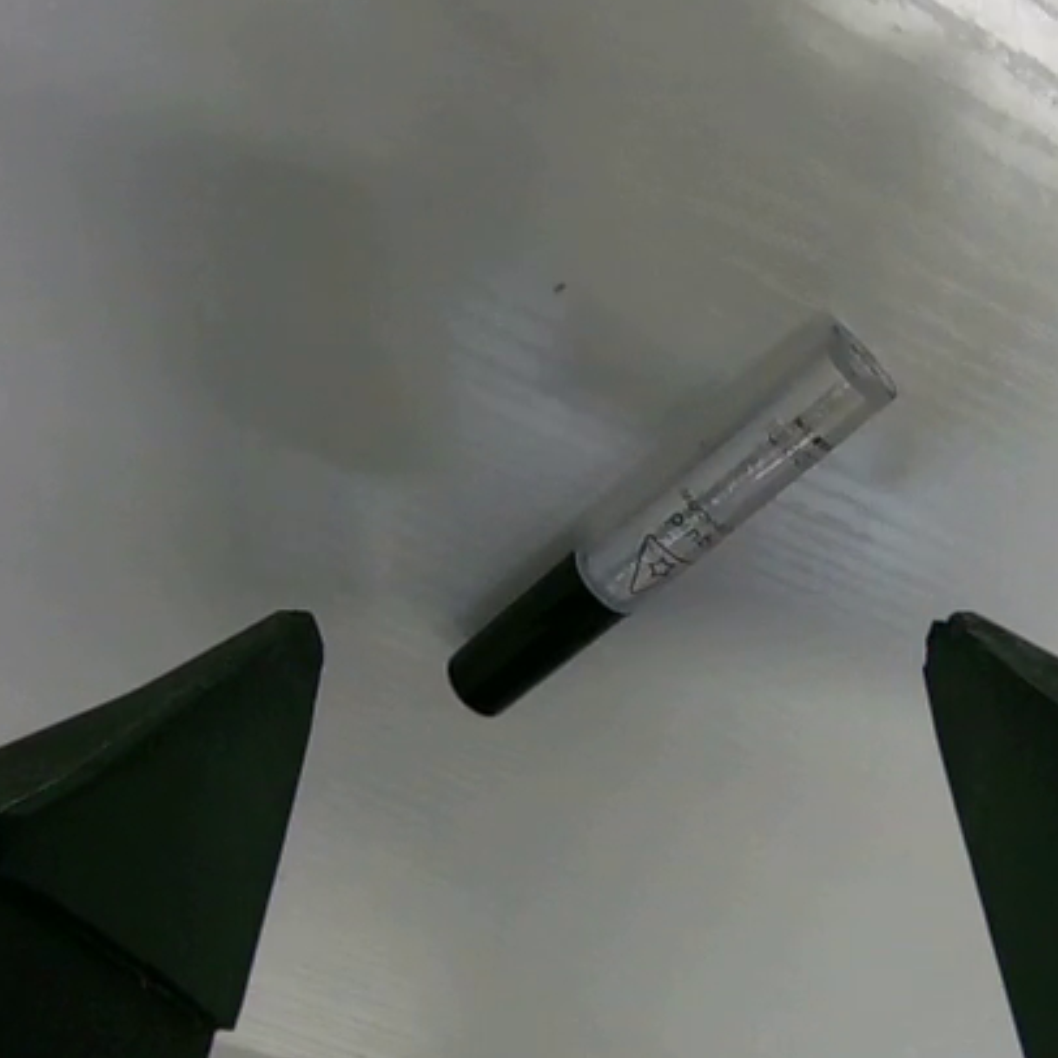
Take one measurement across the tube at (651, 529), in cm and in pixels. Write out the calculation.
Real size ≈ 9.0 cm
Opposite edges: (460, 693), (867, 347)
Size in pixels = √((867 − 460)² + (693 − 347)²) = 534 px
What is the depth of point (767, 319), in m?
0.153
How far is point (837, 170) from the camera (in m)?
0.141
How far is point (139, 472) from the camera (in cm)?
17.2
